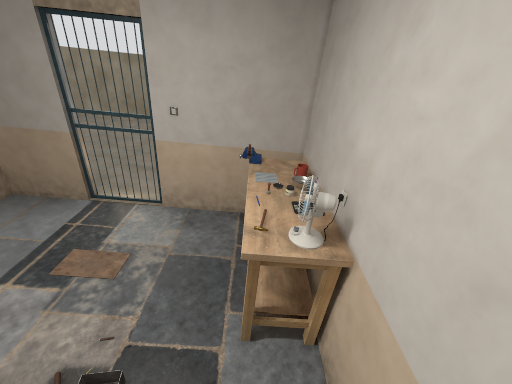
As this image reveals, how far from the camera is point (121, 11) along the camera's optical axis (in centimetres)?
214.9

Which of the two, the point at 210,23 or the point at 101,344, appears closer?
the point at 101,344

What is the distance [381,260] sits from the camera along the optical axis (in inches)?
41.23

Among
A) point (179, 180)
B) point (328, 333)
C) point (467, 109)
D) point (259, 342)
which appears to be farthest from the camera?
point (179, 180)

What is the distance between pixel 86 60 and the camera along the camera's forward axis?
6.427 m

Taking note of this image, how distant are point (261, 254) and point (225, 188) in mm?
1821

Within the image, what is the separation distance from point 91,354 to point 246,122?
2332 mm

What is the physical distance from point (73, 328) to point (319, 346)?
1.774 meters

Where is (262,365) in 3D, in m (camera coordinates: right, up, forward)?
(0.044, -1.169, 1.595)

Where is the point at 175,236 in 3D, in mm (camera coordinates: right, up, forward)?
(-900, -498, 2648)

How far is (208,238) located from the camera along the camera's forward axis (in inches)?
105.05

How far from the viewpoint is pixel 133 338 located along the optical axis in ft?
5.482

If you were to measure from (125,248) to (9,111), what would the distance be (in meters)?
1.991

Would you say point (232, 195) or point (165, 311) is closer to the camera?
point (165, 311)

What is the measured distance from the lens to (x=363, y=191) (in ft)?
4.142

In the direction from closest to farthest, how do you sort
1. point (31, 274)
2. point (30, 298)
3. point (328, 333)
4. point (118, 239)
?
point (328, 333) → point (30, 298) → point (31, 274) → point (118, 239)

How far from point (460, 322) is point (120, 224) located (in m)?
2.987

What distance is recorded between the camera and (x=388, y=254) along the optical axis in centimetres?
100.1

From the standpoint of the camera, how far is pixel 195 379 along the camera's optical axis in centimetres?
149.2

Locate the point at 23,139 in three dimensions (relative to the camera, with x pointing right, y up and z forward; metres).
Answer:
(-2.678, 0.605, 2.727)

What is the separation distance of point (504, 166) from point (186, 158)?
8.802 feet

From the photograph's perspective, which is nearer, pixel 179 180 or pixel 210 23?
pixel 210 23

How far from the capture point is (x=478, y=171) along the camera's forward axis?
0.638 m
